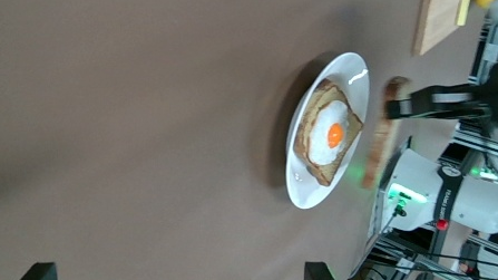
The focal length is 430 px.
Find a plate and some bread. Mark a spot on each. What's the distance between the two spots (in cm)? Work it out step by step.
Plate: pixel (347, 70), depth ≈ 58.8 cm
Bread: pixel (328, 93), depth ≈ 55.6 cm
Difference in the image plane ≈ 4.7 cm
Depth difference = 58.8 - 55.6 = 3.2 cm
Distance = √(difference in the image plane² + depth difference²) = √(4.7² + 3.2²) = 5.7 cm
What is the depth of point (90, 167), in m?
0.328
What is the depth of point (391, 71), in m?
0.817
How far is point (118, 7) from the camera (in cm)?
30.6
